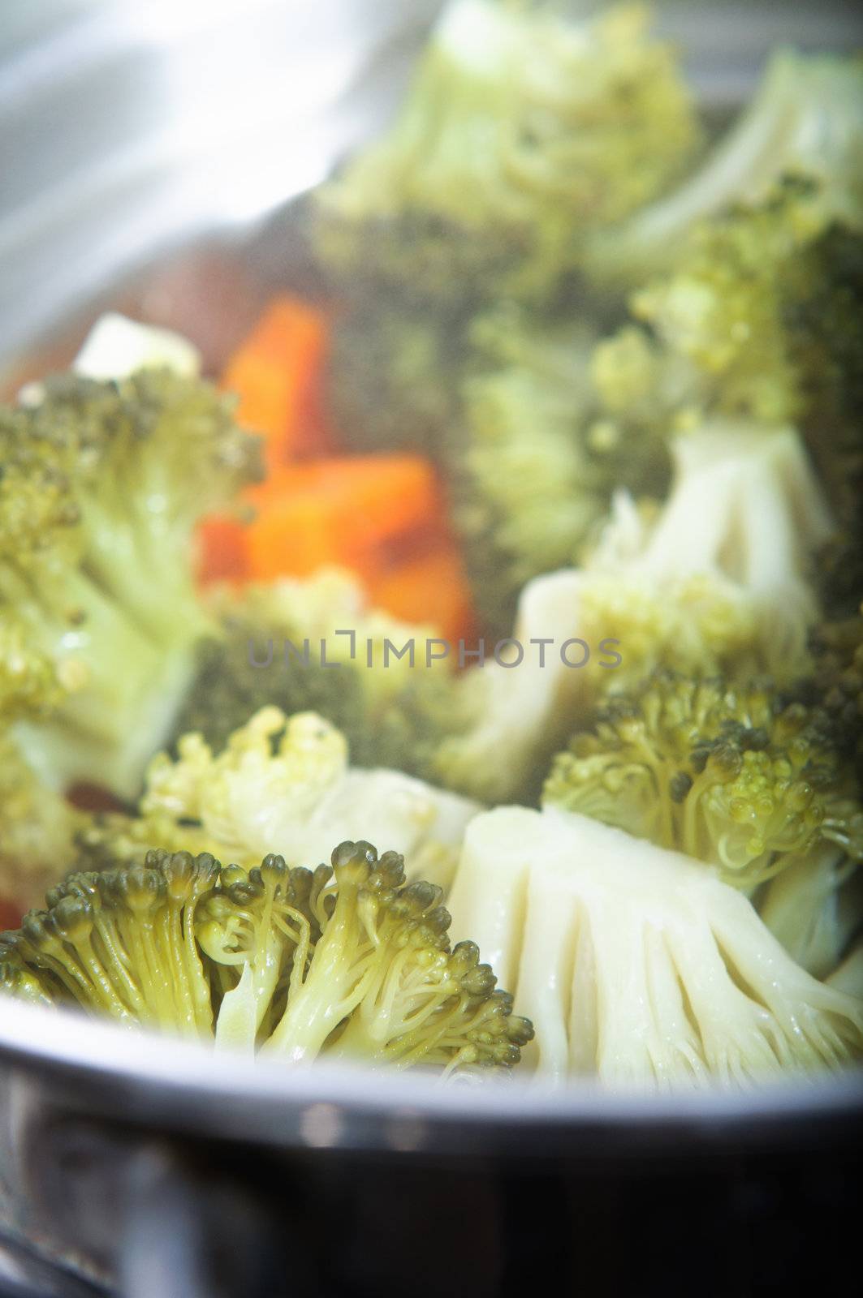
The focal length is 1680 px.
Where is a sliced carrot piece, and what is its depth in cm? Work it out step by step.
Location: (338, 510)
Edges: (247, 542), (437, 482)
Size in the image = √((437 - 247)² + (542 - 482)²) = 199 px
Actual size ≈ 2.7 cm
Distance = focal length × actual size / size in the image = 1680 × 2.7 / 199 = 22.8 cm
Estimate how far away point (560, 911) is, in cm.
17.9
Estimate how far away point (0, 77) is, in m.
0.28
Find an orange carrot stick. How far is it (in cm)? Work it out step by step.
Location: (282, 378)
Edges: (279, 462), (283, 296)
Size in the image = √((283 - 279)² + (462 - 296)²) = 166 px
Actual size ≈ 2.4 cm
Distance = focal length × actual size / size in the image = 1680 × 2.4 / 166 = 24.3 cm
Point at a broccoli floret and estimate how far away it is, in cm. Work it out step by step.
Location: (655, 607)
Edges: (441, 782), (811, 474)
Size in the image = √((811 - 441)² + (782 - 474)²) = 481 px
Actual size ≈ 5.9 cm
Distance = focal length × actual size / size in the image = 1680 × 5.9 / 481 = 20.6 cm
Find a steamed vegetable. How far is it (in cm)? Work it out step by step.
Location: (282, 801)
Edges: (95, 821), (477, 809)
Size in the image = √((477 - 95)² + (821 - 809)²) = 382 px
Actual size ≈ 4.3 cm
Distance = focal length × actual size / size in the image = 1680 × 4.3 / 382 = 18.9 cm
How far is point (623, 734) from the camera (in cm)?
18.7
